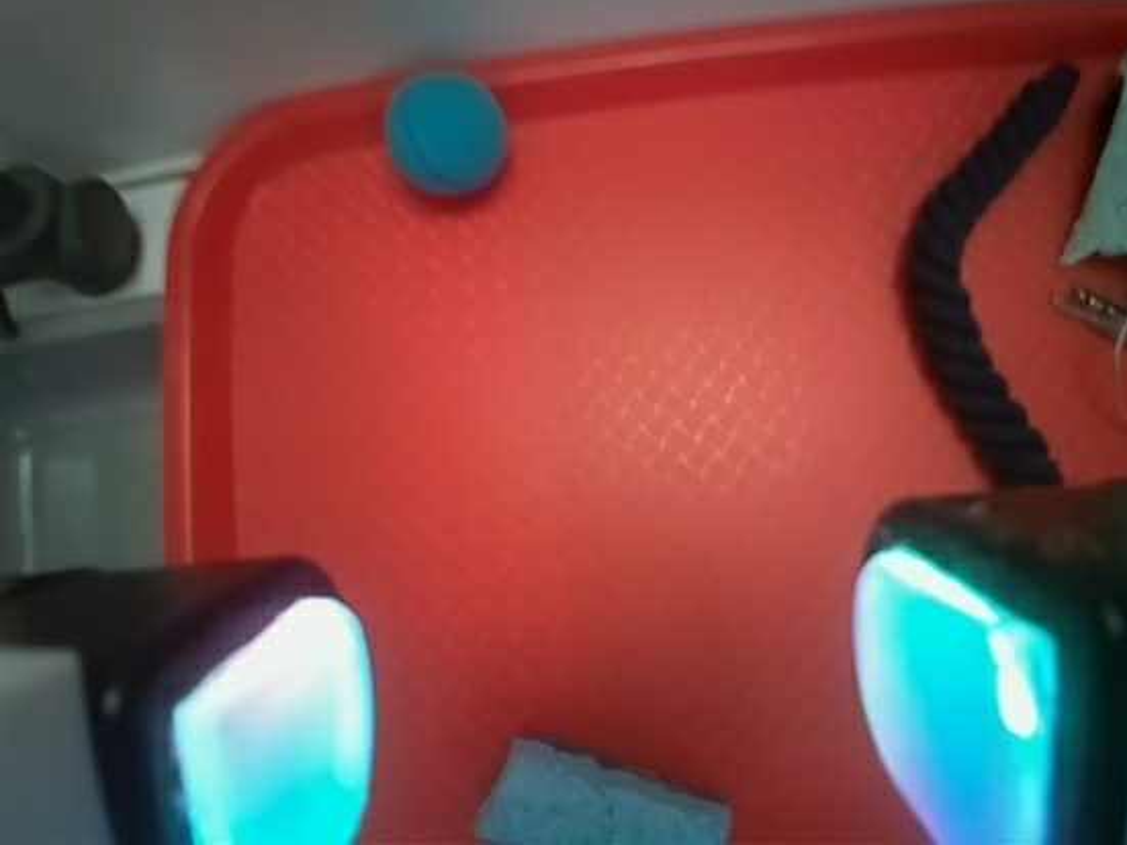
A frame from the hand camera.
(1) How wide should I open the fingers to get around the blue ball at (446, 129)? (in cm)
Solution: Approximately 3.9 cm
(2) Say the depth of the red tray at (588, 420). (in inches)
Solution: Approximately 9.1 in
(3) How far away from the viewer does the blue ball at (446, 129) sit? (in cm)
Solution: Approximately 22.1 cm
